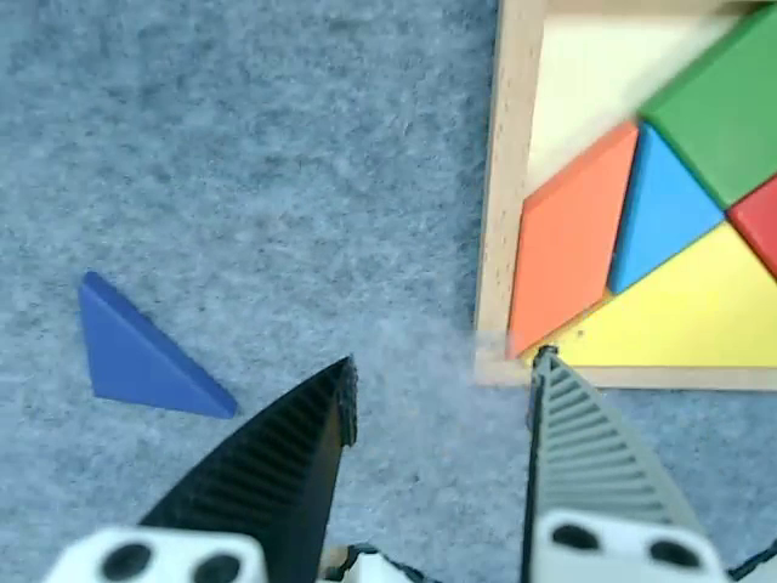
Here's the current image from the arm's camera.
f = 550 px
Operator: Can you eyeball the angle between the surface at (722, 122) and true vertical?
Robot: 89°
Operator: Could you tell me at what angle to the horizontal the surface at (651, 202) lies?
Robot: 1°
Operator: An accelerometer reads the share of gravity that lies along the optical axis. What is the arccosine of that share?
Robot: 29°
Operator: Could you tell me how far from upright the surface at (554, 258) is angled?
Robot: 87°
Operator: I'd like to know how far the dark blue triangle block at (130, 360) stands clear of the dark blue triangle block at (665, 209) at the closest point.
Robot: 12.8 cm
